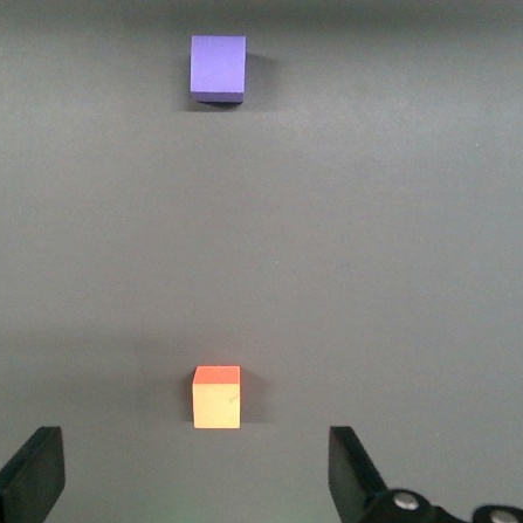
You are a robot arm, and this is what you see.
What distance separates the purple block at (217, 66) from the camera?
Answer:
about 20.3 in
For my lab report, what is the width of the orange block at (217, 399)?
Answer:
about 2.5 in
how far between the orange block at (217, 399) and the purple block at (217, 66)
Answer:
about 16.0 in
